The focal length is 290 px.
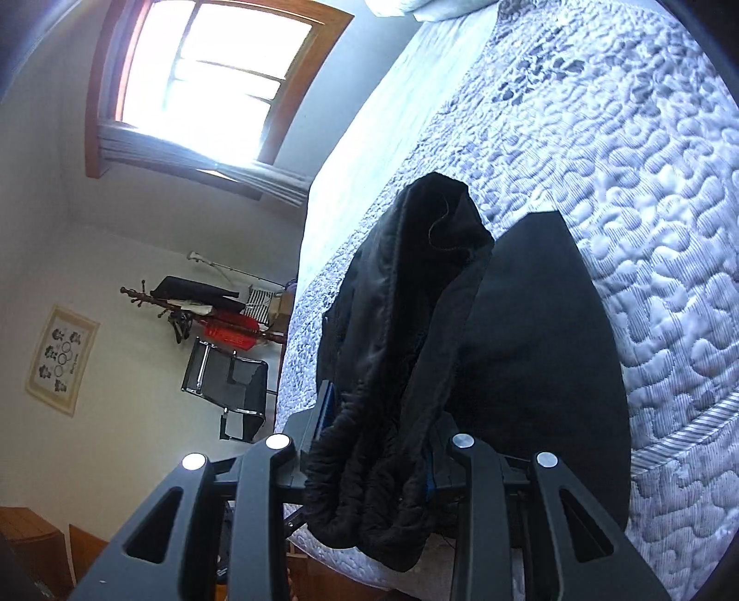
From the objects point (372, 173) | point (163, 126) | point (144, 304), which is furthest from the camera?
point (144, 304)

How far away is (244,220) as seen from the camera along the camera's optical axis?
238.4 cm

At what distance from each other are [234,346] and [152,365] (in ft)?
2.658

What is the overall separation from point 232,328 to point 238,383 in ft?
1.608

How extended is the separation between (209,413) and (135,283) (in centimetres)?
155.1

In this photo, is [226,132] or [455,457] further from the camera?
[226,132]

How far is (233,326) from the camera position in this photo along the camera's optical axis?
2.239m

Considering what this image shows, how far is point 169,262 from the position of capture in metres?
2.417

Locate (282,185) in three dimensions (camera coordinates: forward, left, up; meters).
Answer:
(1.959, 0.664, 0.999)

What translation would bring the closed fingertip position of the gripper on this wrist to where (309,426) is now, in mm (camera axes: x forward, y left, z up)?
(-36, 22, -3)

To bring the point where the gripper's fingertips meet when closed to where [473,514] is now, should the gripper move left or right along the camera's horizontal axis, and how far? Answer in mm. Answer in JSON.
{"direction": "right", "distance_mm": 23}

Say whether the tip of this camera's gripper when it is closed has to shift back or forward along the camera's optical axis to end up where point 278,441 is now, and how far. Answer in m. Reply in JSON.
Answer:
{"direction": "back", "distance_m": 0.050}

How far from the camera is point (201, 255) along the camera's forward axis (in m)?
2.575

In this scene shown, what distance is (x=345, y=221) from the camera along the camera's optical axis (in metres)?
0.858

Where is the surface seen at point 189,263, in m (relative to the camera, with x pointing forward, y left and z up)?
(2.507, 1.880, 0.539)

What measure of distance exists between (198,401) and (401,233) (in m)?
2.546

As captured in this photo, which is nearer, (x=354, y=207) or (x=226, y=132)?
(x=354, y=207)

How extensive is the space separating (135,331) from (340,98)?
2.542 m

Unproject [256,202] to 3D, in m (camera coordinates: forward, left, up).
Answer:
(2.243, 1.003, 1.004)

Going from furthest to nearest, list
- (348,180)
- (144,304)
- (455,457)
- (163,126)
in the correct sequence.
(144,304)
(163,126)
(348,180)
(455,457)

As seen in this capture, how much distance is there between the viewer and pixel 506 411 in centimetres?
14.6

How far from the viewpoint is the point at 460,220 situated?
11.1cm

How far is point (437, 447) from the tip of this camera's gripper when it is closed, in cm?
5.3

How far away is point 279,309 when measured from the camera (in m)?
2.632

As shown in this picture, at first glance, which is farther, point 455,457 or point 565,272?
point 565,272

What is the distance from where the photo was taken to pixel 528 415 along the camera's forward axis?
0.135 m

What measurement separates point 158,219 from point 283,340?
185.0 centimetres
